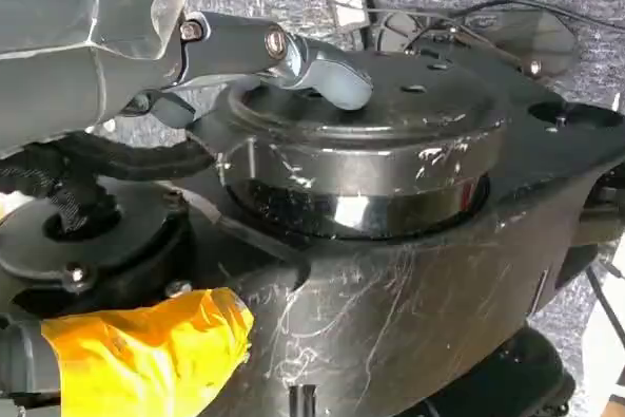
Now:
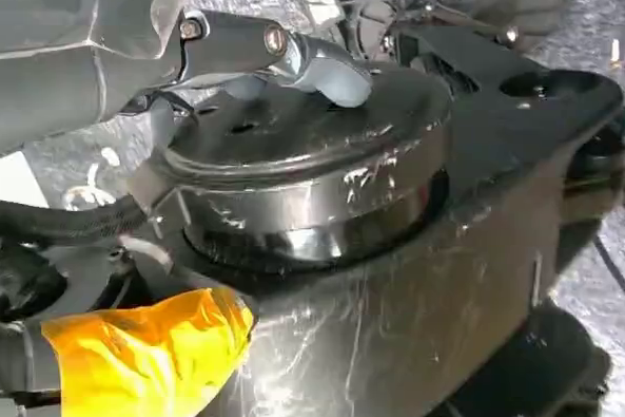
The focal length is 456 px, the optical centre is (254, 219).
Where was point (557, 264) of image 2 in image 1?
[557, 283]
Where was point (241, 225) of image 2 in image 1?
[309, 184]
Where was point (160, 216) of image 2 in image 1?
[229, 163]
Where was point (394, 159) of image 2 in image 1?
[466, 146]
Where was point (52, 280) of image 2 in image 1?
[107, 208]
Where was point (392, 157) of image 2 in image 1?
[464, 143]
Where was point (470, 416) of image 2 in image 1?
[445, 416]
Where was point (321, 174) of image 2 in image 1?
[398, 146]
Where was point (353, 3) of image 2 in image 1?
[380, 12]
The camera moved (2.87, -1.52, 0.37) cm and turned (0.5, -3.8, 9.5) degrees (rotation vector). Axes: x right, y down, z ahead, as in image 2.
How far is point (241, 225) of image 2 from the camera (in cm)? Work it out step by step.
Match in image 1: (309, 184)
Lens distortion: small
Corrected for the turn = (309, 184) rotated by (-0.5, 3.8, -9.5) degrees = (333, 176)
Shift in x = 333 - 241 = 92 px
Pixels from centre = 333 - 254 = 79 px
Depth = (focal length * move right - pixels from centre * move ahead) / shift = (456 * 2.87 - 79 * 0.37) / 92 = (1308.72 - 29.23) / 92 = 1279.49 / 92 = 13.9 cm
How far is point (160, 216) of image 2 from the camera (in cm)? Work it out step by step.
Match in image 1: (229, 163)
Lens distortion: small
Corrected for the turn = (229, 163) rotated by (-0.5, 3.8, -9.5) degrees = (251, 170)
Shift in x = 251 - 160 = 91 px
Pixels from centre = 251 - 254 = -3 px
Depth = (focal length * move right - pixels from centre * move ahead) / shift = (456 * 2.87 - (-3) * 0.37) / 91 = (1308.72 - (-1.11)) / 91 = 1309.83 / 91 = 14.4 cm
